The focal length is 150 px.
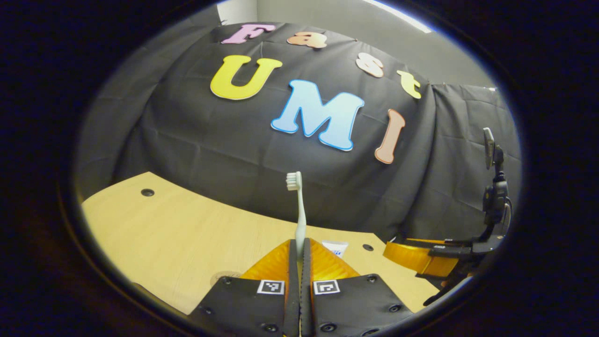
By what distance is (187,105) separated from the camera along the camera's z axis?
0.55 m

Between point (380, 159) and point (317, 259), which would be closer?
point (317, 259)

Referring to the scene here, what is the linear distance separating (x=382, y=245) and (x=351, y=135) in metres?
0.69

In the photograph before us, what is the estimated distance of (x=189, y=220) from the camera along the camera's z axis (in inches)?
14.02

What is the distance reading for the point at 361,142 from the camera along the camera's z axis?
711 millimetres

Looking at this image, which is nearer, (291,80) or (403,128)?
(291,80)

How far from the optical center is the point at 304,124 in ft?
2.21

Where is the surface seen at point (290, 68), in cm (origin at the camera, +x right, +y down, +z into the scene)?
(-5.0, -62.3, 61.5)

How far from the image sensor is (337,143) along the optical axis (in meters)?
0.70

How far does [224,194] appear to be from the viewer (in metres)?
0.67

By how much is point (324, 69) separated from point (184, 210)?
98.7 centimetres

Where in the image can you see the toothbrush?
(299, 210)

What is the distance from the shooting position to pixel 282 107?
0.65 m

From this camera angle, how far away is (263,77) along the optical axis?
0.61 m

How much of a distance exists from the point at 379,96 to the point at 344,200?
2.348 ft

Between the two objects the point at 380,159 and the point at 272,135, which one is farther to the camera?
the point at 380,159

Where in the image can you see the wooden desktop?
(178, 234)

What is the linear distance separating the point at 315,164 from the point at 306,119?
24.8 cm

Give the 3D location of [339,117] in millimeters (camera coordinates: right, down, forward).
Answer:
(197, -297, 677)
